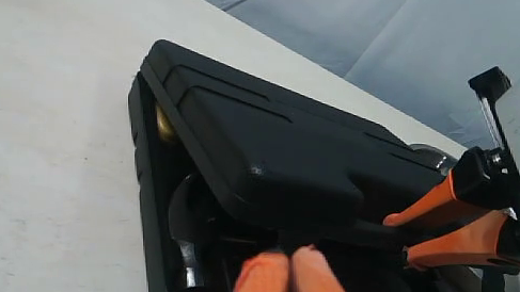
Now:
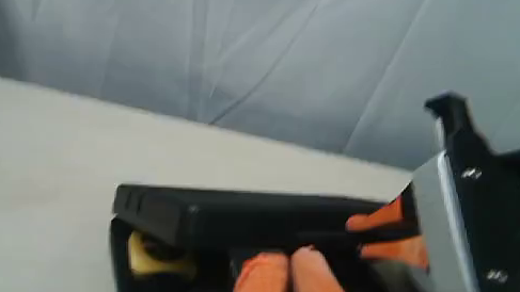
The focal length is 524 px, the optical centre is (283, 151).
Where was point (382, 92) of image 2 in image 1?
[398, 23]
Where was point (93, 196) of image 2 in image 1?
[92, 22]
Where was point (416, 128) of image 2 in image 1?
[421, 72]
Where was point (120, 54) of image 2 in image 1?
out of view
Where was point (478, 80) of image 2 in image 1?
[494, 34]
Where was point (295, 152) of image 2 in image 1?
[301, 59]
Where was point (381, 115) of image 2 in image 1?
[389, 49]
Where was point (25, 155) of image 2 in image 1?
out of view
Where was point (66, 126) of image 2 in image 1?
out of view
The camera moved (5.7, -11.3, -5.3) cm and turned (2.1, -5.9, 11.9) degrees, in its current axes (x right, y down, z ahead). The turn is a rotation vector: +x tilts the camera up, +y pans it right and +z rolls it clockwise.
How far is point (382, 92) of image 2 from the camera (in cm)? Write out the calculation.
Match in image 1: (398, 23)
Lens distortion: small
With the camera's turn undone = (398, 23) rotated by (-2.1, 5.9, -11.9) degrees = (427, 13)
Parallax in y = 13 - 92 = -79 px
Pixels from centre = 13 - 151 = -138 px
Depth = (focal length · move down - pixels from centre · move ahead) / parallax = (524 · (-11.3) - (-138) · (-5.3)) / (-79) = (-5921.2 - 731.4) / (-79) = -6652.6 / (-79) = 84.2 cm
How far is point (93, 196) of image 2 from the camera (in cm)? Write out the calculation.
Match in image 1: (92, 22)
Lens distortion: small
With the camera's turn undone = (92, 22) rotated by (-2.1, 5.9, -11.9) degrees = (132, 81)
Parallax in y = 81 - 196 = -115 px
Pixels from centre = 81 - 151 = -70 px
Depth = (focal length · move down - pixels from centre · move ahead) / parallax = (524 · (-11.3) - (-70) · (-5.3)) / (-115) = (-5921.2 - 371) / (-115) = -6292.2 / (-115) = 54.7 cm
